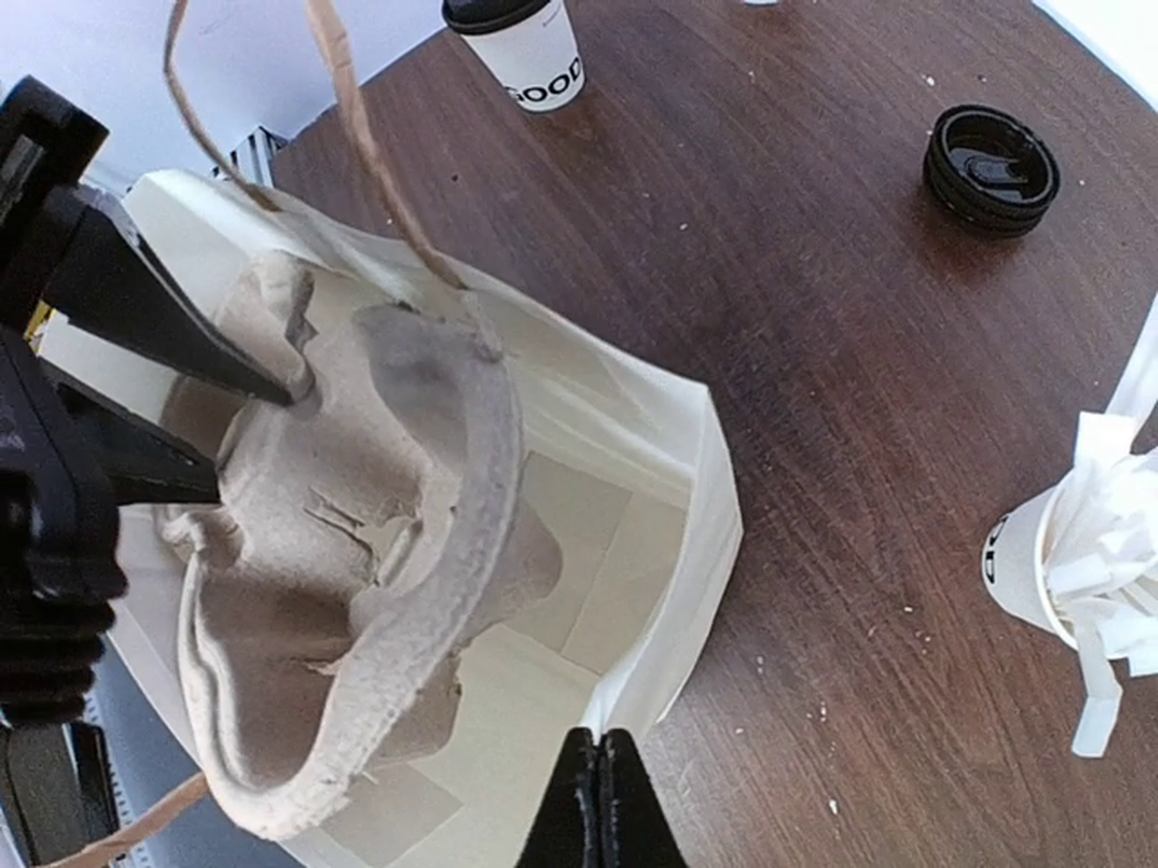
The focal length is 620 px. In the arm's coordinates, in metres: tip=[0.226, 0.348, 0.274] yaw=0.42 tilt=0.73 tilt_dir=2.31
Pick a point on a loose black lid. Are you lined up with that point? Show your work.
Loose black lid: pixel (990, 167)
Where the gripper would land if it went straight down: (721, 638)
Error right in the image ≈ 0.208 m
Error up in the image ≈ 0.271 m
Image right, in the arm's axes = (cos(yaw), sin(yaw)) = (cos(0.42), sin(0.42)) = (0.913, 0.408)
Image up, in the arm's axes = (-sin(yaw), cos(yaw)) = (-0.408, 0.913)
Move = error right × image right + error up × image up = 0.208 × (0.913, 0.408) + 0.271 × (-0.408, 0.913) = (0.079, 0.332) m
Target = tip + move = (0.226, 0.348) + (0.079, 0.332) = (0.305, 0.680) m
Length of the move = √(0.079² + 0.332²) = 0.341 m
Lined up (within 0.02 m)? 0.341 ≥ 0.02, so no
